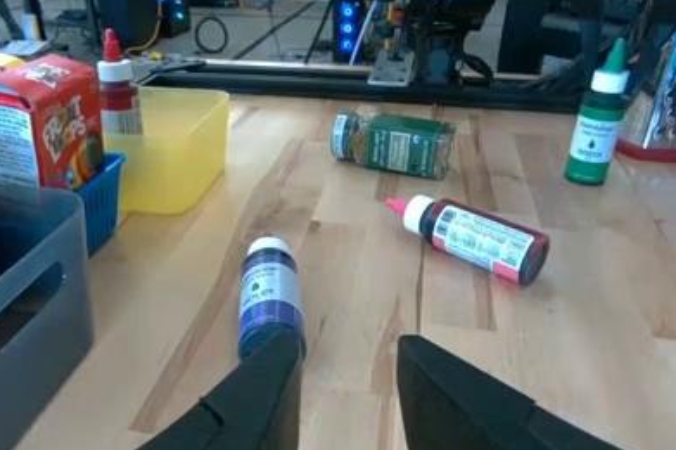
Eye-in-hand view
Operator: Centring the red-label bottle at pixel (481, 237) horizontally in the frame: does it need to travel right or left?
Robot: Left
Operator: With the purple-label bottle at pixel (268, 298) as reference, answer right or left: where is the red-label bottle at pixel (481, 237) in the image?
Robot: Right
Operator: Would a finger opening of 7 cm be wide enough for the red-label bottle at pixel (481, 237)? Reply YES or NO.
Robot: YES
